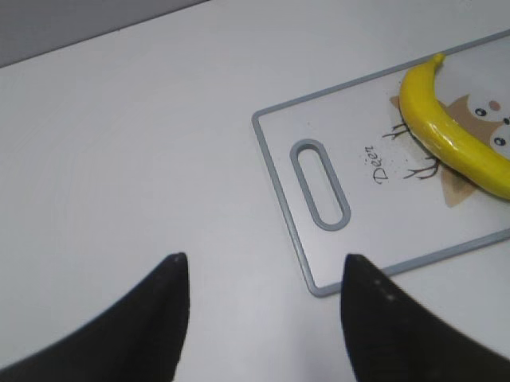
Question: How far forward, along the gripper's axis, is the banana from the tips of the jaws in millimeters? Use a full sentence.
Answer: In the pointing direction, the distance still to close between the jaws and the banana is 275 mm.

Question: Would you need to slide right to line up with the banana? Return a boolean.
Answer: True

